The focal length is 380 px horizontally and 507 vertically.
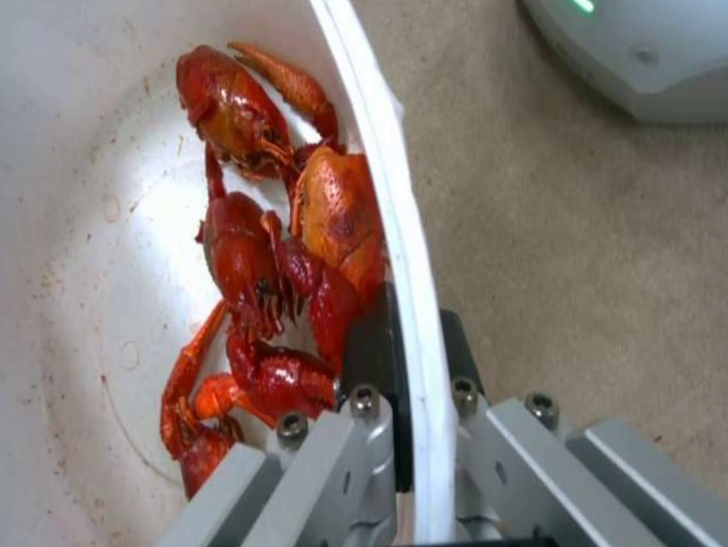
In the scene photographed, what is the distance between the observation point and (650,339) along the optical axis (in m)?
0.59

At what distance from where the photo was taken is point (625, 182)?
604mm

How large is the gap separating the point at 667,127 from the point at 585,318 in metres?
0.26

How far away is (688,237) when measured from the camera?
0.57 m

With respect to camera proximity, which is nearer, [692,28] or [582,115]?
[692,28]

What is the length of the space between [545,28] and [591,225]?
0.25m

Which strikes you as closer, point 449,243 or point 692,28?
point 692,28

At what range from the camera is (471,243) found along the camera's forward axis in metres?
0.69

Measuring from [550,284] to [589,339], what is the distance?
89 mm

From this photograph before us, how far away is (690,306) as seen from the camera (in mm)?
569

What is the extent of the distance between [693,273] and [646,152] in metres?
0.16

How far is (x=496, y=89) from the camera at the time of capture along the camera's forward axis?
26.60 inches

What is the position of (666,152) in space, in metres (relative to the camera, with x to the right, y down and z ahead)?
(0.476, -0.143, 0.586)

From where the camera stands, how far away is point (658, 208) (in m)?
0.59

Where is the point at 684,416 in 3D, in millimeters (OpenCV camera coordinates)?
(493, 165, 573)

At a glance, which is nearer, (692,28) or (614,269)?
(692,28)

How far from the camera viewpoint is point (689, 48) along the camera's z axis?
1.405 ft
